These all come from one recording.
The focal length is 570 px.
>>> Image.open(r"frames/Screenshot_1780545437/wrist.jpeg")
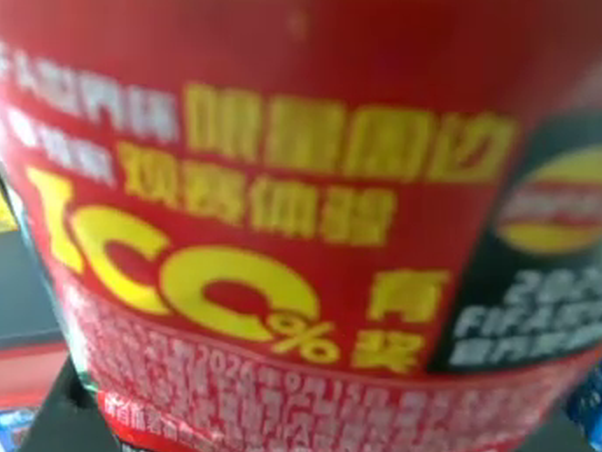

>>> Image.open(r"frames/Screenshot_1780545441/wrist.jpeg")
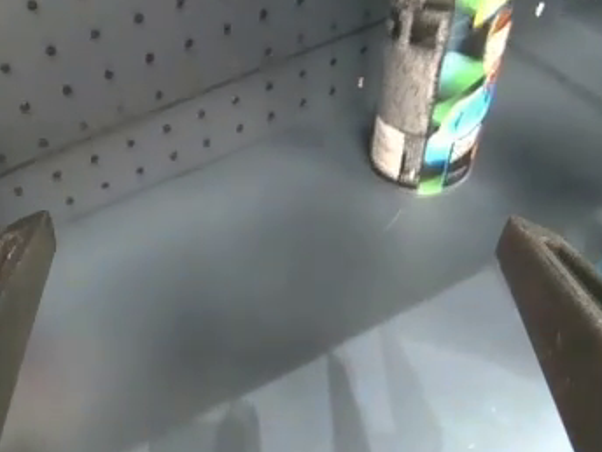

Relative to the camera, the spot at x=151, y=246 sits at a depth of 33.3 centimetres.
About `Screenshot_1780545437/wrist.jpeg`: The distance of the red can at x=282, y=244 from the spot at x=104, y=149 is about 1.4 centimetres.
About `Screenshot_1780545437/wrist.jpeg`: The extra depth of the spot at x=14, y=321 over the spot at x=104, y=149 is 30.5 centimetres.
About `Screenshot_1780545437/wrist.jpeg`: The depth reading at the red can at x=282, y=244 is 4.1 centimetres.
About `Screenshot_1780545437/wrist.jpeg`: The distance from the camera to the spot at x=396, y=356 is 4.7 centimetres.
